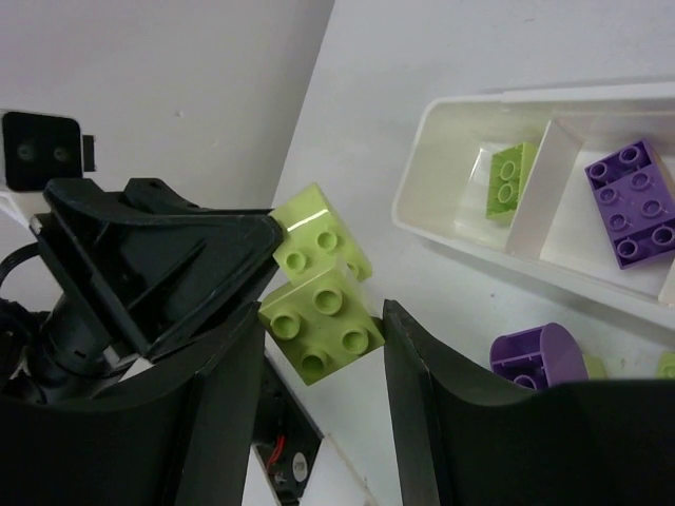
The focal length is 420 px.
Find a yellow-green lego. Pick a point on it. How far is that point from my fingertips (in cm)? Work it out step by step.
Where the fingertips would meet: at (324, 309), depth ≈ 14.9 cm
Yellow-green lego: at (317, 236), depth ≈ 17.5 cm
Forward = object depth − fingertip depth = 17.5 − 14.9 = 2.6 cm
Right of the fingertips ≈ -0.4 cm
Down from the fingertips ≈ -2.7 cm
Distance = √(forward² + right² + down²) = √(2.6² + (-0.4)² + (-2.7)²) = 3.8 cm
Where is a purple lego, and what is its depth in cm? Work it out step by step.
Pixel: (631, 185)
Opposite edges: (619, 151), (657, 257)
Size in the image = √((657 − 619)² + (257 − 151)²) = 113 px
Physical size ≈ 5.9 cm
Distance from the camera = focal length × physical size / size in the image = 420 × 5.9 / 113 = 21.9 cm
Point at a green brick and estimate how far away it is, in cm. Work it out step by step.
Pixel: (317, 318)
Opposite edges: (297, 280), (346, 365)
Size in the image = √((346 − 297)² + (365 − 280)²) = 98 px
Physical size ≈ 3.2 cm
Distance from the camera = focal length × physical size / size in the image = 420 × 3.2 / 98 = 13.7 cm
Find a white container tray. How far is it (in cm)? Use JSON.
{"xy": [554, 241], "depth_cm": 26.5}
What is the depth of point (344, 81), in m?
0.560
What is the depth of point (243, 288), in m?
0.199
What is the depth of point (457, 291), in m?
0.331
